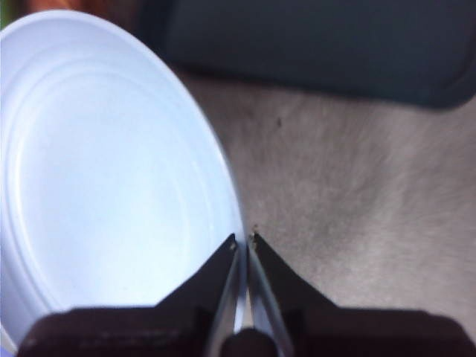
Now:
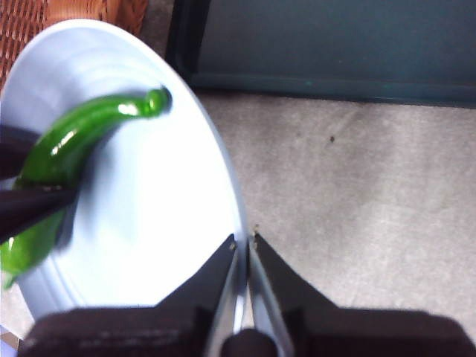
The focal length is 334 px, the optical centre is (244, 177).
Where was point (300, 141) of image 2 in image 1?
[251, 124]
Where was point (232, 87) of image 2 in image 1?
[194, 69]
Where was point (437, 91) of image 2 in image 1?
[367, 89]
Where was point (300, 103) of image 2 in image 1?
[254, 90]
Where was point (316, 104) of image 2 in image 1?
[268, 92]
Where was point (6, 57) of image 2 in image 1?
out of view
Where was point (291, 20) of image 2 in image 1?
[252, 14]
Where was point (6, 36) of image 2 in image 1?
out of view
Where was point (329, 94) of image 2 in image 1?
[279, 84]
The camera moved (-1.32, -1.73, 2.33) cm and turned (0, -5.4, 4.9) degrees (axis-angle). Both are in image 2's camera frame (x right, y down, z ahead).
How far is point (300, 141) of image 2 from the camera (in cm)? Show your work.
Match in image 1: (251, 124)
Lens distortion: small
Corrected for the turn = (251, 124) rotated by (0, 5.4, -4.9) degrees = (278, 122)
Parallax in x = 278 - 300 = -22 px
Pixels from centre = 278 - 244 = 34 px
Depth = (focal length × move right - pixels from centre × move ahead) / parallax = (334 × (-1.32) - 34 × 2.33) / (-22) = (-440.88 - 79.22) / (-22) = -520.1 / (-22) = 23.6 cm
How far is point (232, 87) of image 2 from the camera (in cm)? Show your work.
Match in image 1: (194, 69)
Lens distortion: small
Corrected for the turn = (194, 69) rotated by (0, 5.4, -4.9) degrees = (217, 73)
Parallax in x = 217 - 232 = -15 px
Pixels from centre = 217 - 244 = -27 px
Depth = (focal length × move right - pixels from centre × move ahead) / parallax = (334 × (-1.32) - (-27) × 2.33) / (-15) = (-440.88 - (-62.91)) / (-15) = -377.97 / (-15) = 25.2 cm
